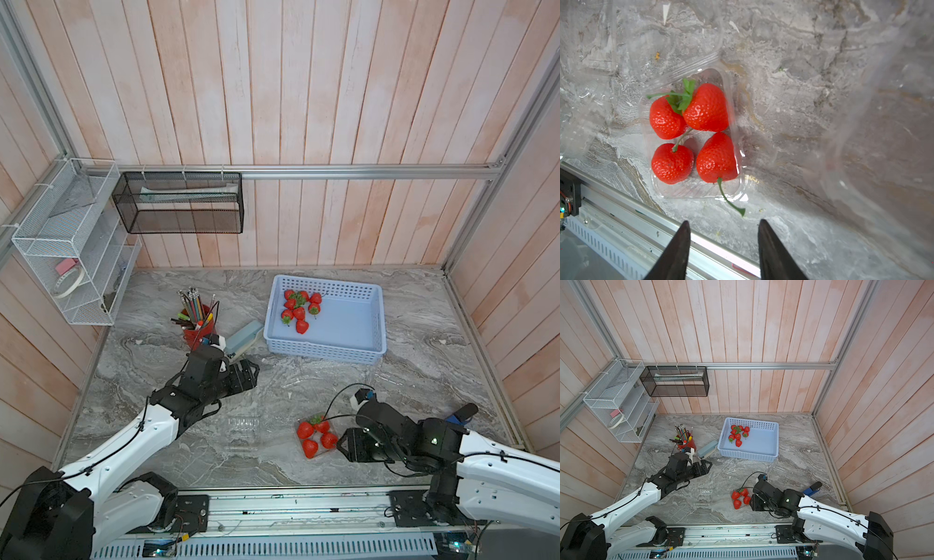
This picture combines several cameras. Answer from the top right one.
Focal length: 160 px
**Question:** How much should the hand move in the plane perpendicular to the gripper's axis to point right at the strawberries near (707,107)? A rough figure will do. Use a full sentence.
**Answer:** To line the gripper up with the strawberries near (707,107), it should move 15 millimetres left and 54 millimetres up.

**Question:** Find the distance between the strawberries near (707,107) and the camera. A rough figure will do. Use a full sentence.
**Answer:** Relative to the camera, the strawberries near (707,107) sit at a depth of 122 millimetres.

